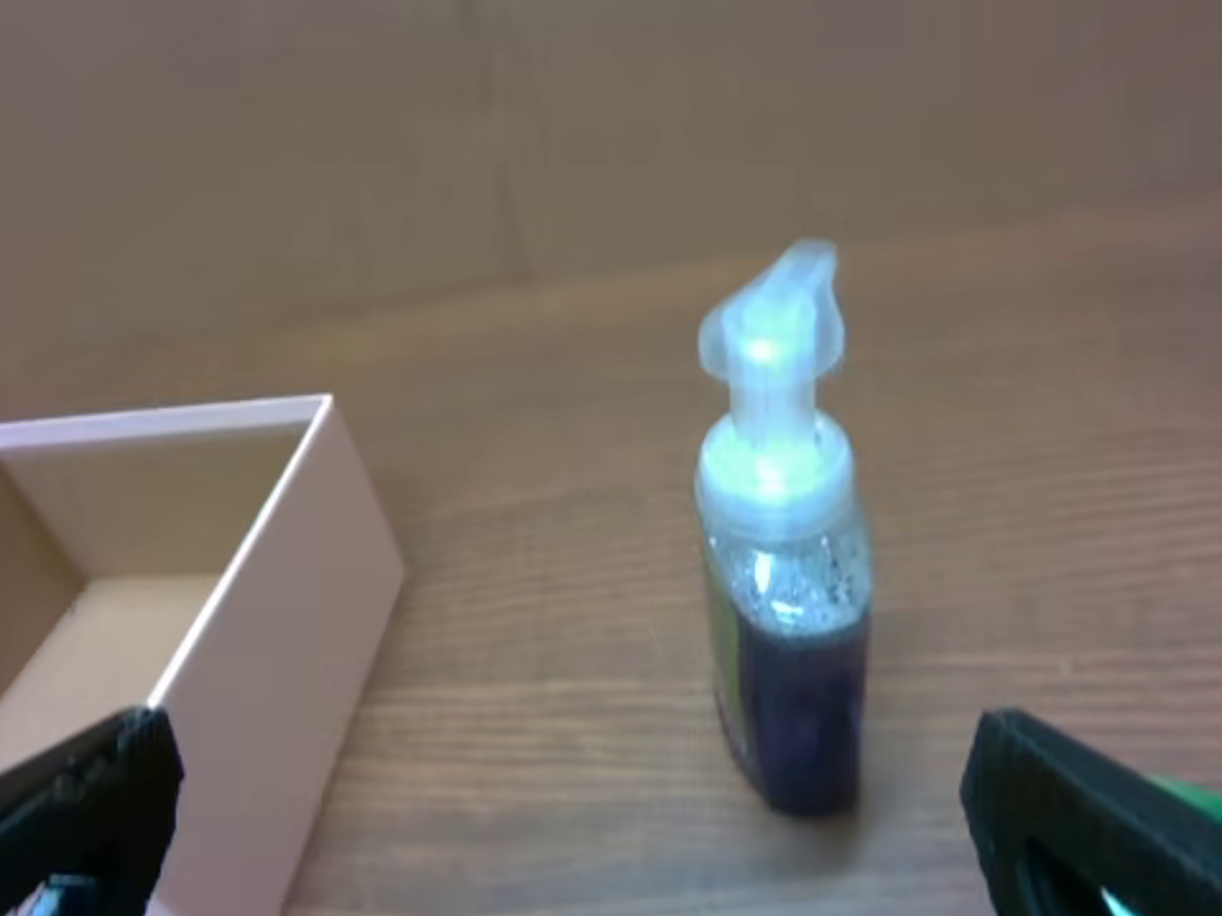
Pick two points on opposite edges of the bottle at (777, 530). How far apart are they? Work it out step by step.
Physical span: about 4.3 cm
Edge pixels: (703, 538), (862, 522)
Span in the image = sqrt((862 - 703)^2 + (538 - 522)^2) = 160 px
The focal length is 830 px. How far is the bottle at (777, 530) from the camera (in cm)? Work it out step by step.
Distance = focal length * physical span / span in the image = 830 * 4.3 / 160 = 22.3 cm
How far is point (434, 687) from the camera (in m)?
0.34
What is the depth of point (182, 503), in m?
0.40
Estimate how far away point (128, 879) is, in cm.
8.7
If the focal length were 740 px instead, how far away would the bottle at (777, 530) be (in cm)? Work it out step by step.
Distance = focal length * physical span / span in the image = 740 * 4.3 / 160 = 19.9 cm
